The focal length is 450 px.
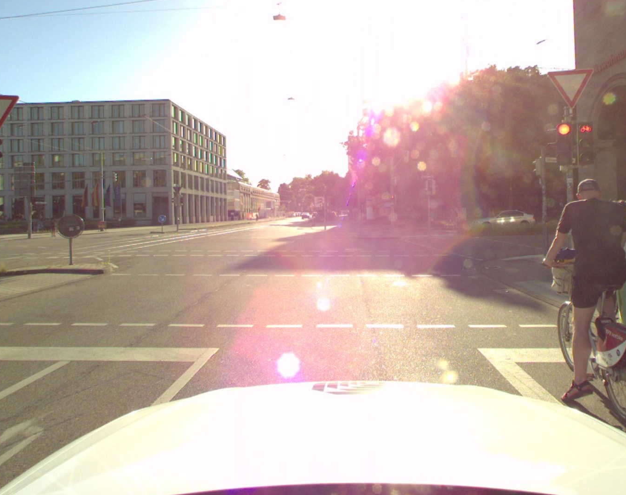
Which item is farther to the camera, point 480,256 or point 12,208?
point 12,208

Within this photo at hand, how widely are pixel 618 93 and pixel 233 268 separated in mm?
12032

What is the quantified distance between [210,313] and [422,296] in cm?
389

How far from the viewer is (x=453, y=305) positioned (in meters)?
7.56

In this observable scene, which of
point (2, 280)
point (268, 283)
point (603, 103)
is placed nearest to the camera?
point (268, 283)

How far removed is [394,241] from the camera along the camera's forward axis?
72.5 ft

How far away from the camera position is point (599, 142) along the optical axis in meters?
12.7

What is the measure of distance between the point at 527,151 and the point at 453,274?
40.6 meters

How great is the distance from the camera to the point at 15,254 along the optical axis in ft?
67.5

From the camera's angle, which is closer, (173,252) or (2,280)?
(2,280)

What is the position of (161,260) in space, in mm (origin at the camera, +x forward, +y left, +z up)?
(15269, 4969, -391)

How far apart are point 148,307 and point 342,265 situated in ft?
21.5

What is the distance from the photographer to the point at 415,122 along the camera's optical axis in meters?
43.5

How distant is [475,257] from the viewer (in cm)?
1488

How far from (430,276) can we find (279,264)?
16.1 feet

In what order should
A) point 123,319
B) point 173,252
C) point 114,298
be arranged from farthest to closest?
point 173,252, point 114,298, point 123,319

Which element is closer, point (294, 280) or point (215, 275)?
point (294, 280)

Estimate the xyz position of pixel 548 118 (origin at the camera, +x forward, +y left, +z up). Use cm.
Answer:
(4046, -2238, 1207)

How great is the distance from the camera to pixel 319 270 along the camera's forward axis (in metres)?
12.3

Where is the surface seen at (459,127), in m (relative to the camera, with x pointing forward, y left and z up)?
(43.21, -14.69, 11.86)

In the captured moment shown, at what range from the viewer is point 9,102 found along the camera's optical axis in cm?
942

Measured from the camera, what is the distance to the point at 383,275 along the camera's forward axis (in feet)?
36.9

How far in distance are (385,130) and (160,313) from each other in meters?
41.4
